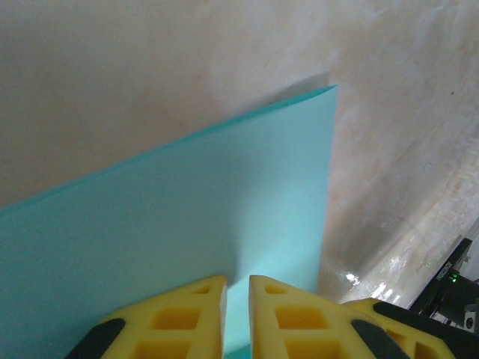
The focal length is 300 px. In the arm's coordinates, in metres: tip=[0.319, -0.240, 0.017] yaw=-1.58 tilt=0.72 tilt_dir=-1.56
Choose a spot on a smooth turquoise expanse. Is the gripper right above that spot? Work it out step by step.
Smooth turquoise expanse: pixel (224, 209)
Going straight down, the gripper lands at: (230, 283)
Error right in the image ≈ -0.002 m
Error up in the image ≈ 0.029 m
Image right, in the arm's axes = (cos(yaw), sin(yaw)) = (cos(-1.58), sin(-1.58)) = (-0.009, -1.000)
Image up, in the arm's axes = (-sin(yaw), cos(yaw)) = (1.000, -0.009)
Move = error right * image right + error up * image up = -0.002 * (-0.009, -1.000) + 0.029 * (1.000, -0.009) = (0.029, 0.002) m
New position = tip + move = (0.319, -0.240) + (0.029, 0.002) = (0.348, -0.238) m
Length of the move = sqrt(0.029^2 + 0.002^2) = 0.029 m
Lined up (within 0.02 m)? 0.029 >= 0.02, so no
